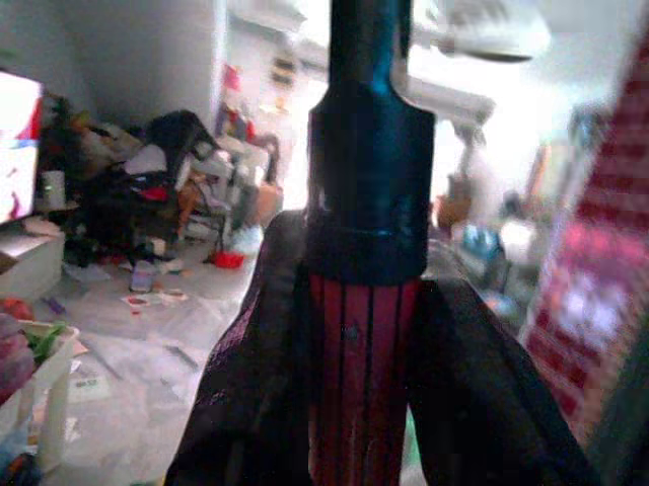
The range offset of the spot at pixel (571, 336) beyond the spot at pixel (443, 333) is 23.1 inches.
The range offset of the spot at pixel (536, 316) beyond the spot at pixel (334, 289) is 26.8 inches.
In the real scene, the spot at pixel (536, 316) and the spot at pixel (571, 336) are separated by 3.8 inches, point to point.
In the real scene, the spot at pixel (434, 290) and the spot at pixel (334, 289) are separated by 0.8 inches, point to point.
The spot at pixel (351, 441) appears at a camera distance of 3.2 inches.
